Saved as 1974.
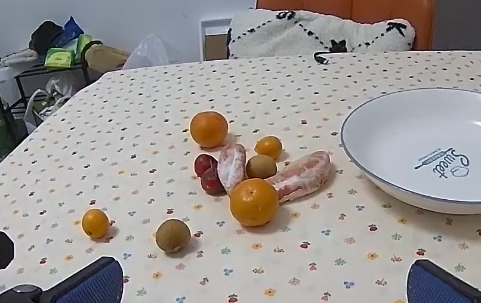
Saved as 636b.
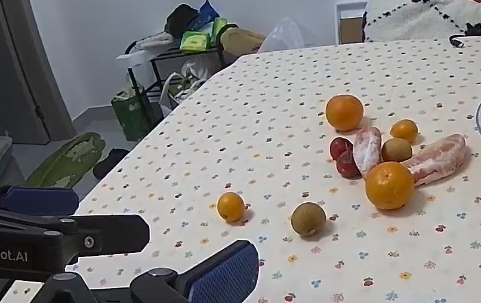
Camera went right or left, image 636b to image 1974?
right
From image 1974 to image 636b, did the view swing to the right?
no
